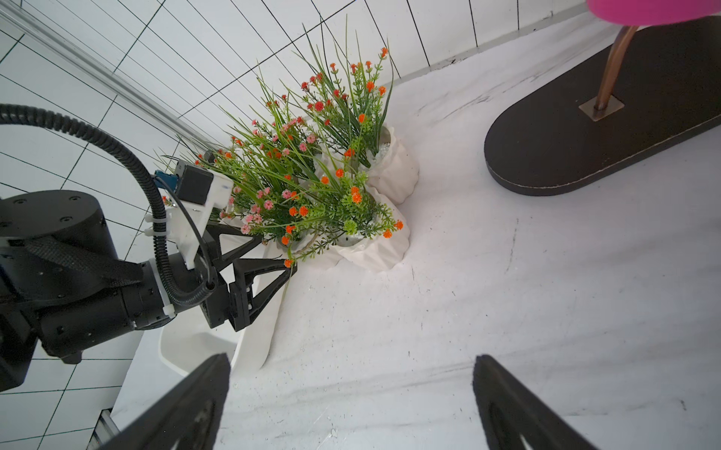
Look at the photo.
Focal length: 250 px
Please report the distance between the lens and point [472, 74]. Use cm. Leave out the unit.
37.6
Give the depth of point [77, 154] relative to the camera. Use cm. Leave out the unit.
60.6
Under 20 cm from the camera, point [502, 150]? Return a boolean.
false
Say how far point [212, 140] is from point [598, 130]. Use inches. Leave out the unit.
36.0
